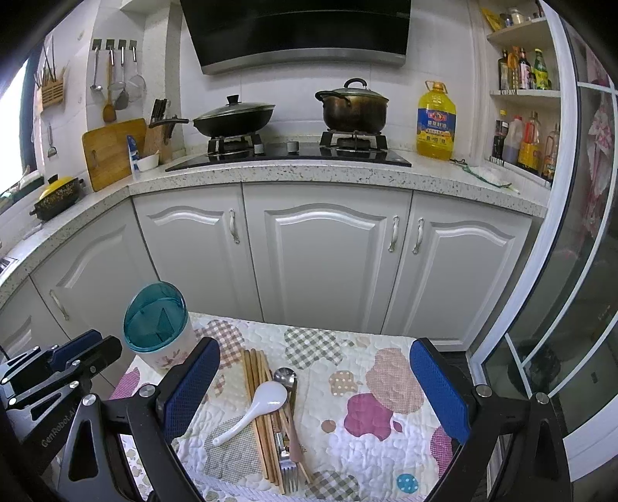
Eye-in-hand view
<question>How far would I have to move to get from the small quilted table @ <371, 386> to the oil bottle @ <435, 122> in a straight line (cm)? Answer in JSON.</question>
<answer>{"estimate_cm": 95.0}</answer>
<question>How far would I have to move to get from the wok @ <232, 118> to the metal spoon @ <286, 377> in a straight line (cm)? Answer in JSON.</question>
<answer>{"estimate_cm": 78.2}</answer>
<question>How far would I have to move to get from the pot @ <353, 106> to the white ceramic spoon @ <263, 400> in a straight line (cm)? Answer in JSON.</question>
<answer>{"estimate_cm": 77.2}</answer>
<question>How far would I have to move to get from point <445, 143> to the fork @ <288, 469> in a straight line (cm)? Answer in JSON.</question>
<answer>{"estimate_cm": 110.1}</answer>
